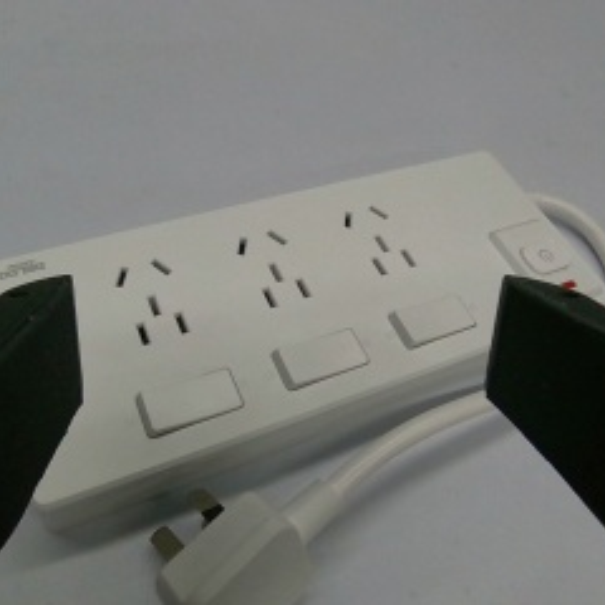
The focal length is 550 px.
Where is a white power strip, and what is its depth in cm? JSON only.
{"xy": [288, 311], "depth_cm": 18.5}
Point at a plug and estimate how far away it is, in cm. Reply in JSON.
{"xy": [243, 563], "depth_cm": 13.0}
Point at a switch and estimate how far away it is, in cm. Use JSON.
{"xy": [313, 359], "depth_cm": 17.5}
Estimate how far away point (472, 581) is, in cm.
16.8
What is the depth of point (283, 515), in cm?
14.7
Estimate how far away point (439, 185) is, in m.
0.227
